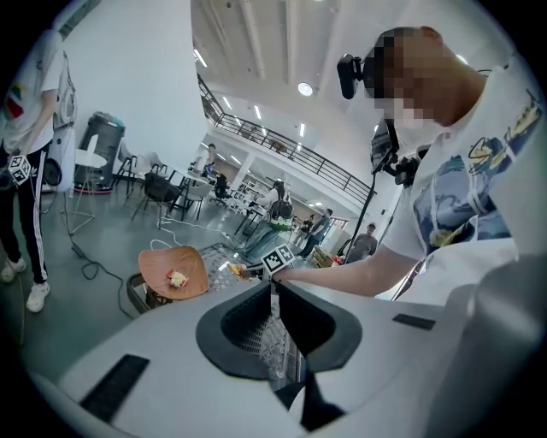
(1) Under 2 m from the camera, the spot at (368, 216)? Answer in JSON.
Solution: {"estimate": false}
(2) Under 6.5 m from the camera, the spot at (322, 261)? Answer in JSON.
Solution: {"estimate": true}
(3) Under 2 m from the camera, the spot at (256, 111)? Answer in JSON.
Solution: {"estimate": false}
